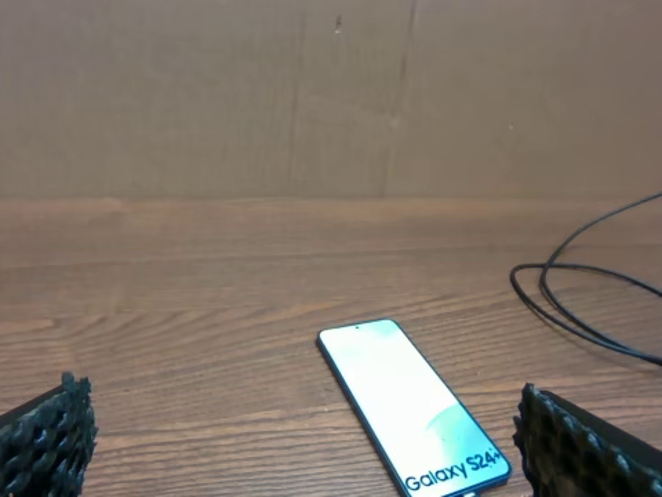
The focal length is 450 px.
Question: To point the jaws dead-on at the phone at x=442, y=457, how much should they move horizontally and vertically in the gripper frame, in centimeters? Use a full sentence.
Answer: To center the phone at x=442, y=457 on the tool axis, the gripper moves 8.4cm right and 16.9cm down.

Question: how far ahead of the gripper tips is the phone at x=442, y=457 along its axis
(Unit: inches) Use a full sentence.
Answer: The along-axis distance from the fingertips to the phone at x=442, y=457 works out to 4.9in.

